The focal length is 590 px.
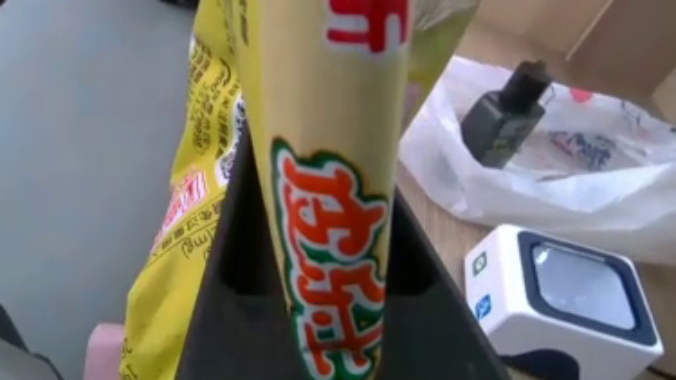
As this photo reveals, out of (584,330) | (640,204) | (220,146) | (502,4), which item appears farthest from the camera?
(502,4)

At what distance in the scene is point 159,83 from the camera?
1.671 meters

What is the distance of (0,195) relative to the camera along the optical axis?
121.3 centimetres

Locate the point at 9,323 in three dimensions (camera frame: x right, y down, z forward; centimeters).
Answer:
(-58.7, 24.2, 99.5)

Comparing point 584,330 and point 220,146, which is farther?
point 584,330

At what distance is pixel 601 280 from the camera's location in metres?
0.478

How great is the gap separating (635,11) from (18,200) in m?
1.212

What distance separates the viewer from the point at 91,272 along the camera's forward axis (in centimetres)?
119.6

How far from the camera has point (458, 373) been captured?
7.2 centimetres

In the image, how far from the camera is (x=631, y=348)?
17.22 inches

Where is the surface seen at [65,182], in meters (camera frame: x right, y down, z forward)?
(-0.647, -0.015, 1.325)

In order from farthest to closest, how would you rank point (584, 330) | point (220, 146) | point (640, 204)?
1. point (640, 204)
2. point (584, 330)
3. point (220, 146)

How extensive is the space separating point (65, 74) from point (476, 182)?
137.5 centimetres

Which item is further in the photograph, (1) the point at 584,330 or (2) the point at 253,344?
(1) the point at 584,330

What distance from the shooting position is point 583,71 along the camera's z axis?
0.958m

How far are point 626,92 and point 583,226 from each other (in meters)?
0.495

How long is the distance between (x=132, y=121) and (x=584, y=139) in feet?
3.889

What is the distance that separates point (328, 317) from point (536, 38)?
3.191 ft

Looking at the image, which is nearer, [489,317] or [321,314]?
[321,314]

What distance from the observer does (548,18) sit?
93.2 cm

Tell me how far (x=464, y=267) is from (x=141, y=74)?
1403 millimetres

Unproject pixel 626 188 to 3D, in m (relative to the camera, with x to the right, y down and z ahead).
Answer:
(0.260, -0.003, 0.583)

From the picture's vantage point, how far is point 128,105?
157.5 centimetres
